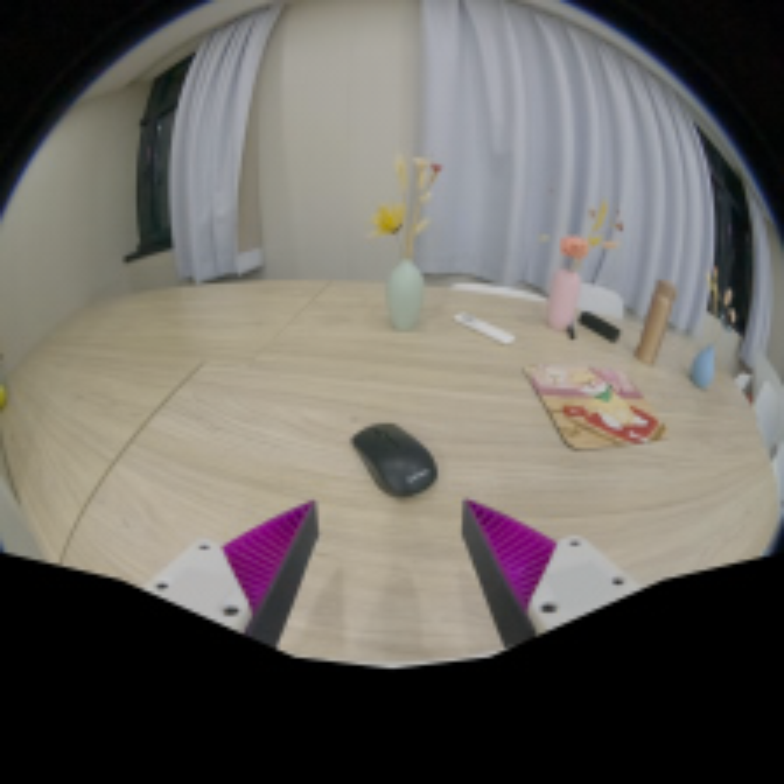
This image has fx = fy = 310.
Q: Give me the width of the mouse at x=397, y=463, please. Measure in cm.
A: around 5 cm
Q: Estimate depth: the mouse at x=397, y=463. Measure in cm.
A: around 29 cm
